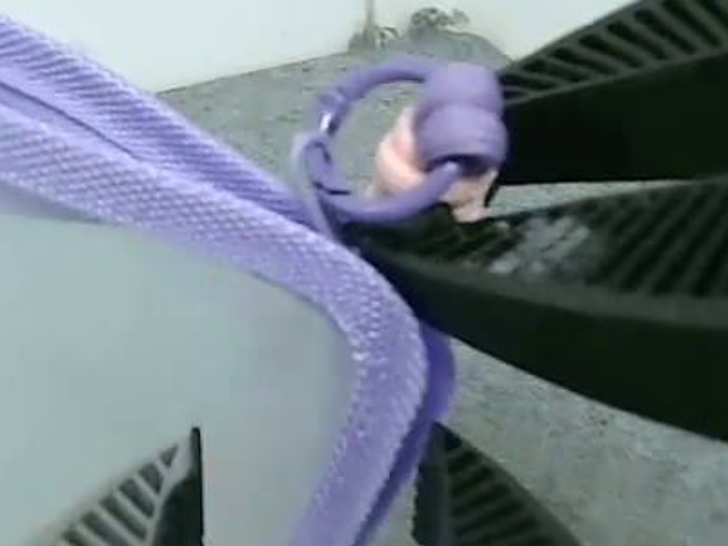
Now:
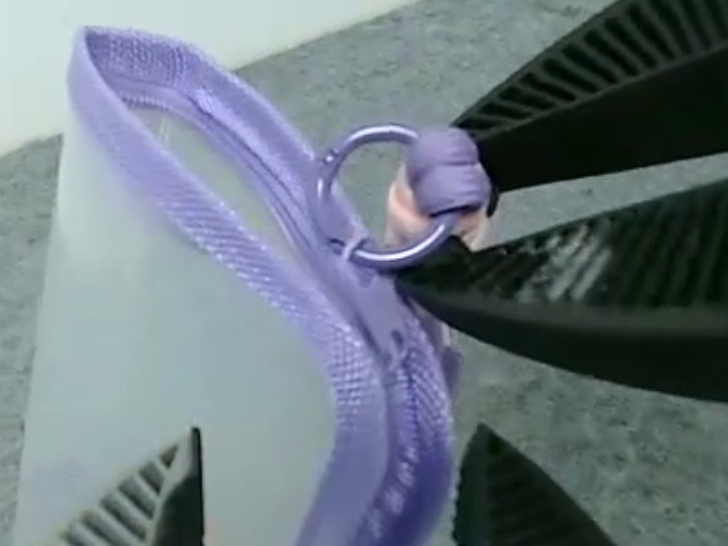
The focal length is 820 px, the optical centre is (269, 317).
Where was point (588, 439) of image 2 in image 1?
hidden
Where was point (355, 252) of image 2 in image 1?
moved
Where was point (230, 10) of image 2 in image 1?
[135, 35]
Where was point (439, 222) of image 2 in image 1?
moved
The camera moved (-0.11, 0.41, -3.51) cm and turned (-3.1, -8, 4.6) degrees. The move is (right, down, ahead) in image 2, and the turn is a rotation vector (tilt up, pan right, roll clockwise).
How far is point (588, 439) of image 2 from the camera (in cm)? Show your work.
Same point in image 1: hidden, so can't triangulate
Depth by eye ≈ 35.9 cm
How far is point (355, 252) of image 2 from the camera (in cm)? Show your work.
Same point in image 1: it moved, so can't triangulate
Depth by eye ≈ 14.4 cm
